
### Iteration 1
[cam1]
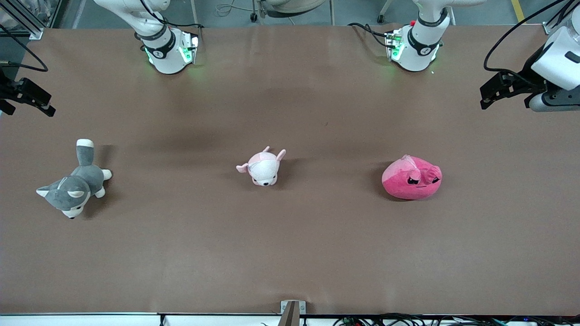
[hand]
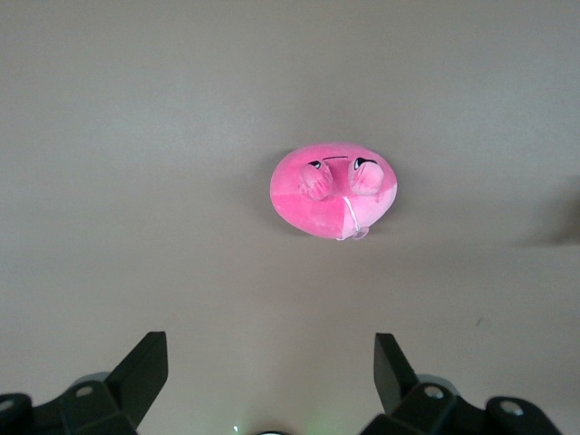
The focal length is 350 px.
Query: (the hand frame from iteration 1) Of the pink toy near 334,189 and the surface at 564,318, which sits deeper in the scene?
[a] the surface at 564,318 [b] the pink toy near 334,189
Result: a
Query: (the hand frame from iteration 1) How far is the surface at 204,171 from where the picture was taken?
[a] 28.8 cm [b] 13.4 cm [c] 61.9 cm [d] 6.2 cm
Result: c

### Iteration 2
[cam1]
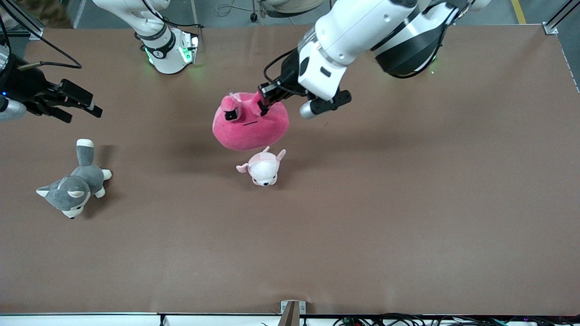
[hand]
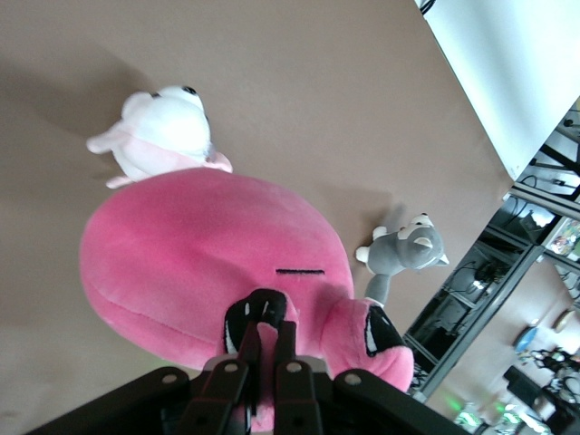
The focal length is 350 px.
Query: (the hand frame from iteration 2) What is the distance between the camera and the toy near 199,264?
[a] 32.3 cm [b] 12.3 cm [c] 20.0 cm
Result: c
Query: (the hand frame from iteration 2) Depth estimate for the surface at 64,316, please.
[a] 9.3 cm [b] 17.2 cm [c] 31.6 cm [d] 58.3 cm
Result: d

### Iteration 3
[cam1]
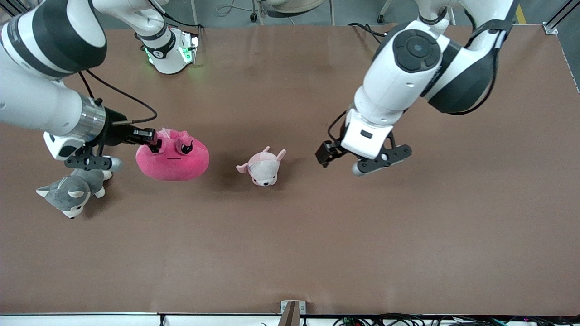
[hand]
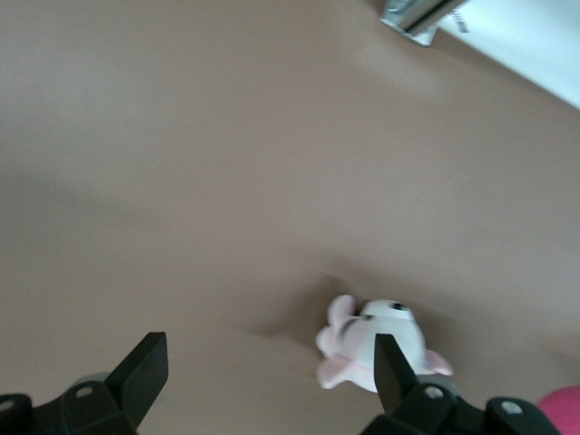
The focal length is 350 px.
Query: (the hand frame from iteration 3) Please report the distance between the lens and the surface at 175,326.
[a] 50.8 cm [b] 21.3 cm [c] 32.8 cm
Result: a
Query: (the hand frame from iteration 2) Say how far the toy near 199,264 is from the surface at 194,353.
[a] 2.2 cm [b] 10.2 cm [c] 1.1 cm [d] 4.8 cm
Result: d
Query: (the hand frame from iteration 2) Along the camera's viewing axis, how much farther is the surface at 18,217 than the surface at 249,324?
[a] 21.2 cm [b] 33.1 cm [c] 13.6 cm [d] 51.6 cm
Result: b
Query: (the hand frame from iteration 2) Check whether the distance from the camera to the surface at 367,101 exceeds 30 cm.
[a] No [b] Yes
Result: b
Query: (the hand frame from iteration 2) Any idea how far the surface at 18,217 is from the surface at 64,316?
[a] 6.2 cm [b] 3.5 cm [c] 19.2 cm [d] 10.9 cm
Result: c
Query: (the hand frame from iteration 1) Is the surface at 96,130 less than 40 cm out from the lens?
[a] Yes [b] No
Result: b
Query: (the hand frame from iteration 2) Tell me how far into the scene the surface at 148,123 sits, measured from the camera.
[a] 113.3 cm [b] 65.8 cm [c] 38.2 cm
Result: c
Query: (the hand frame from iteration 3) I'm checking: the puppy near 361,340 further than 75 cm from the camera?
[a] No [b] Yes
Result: a
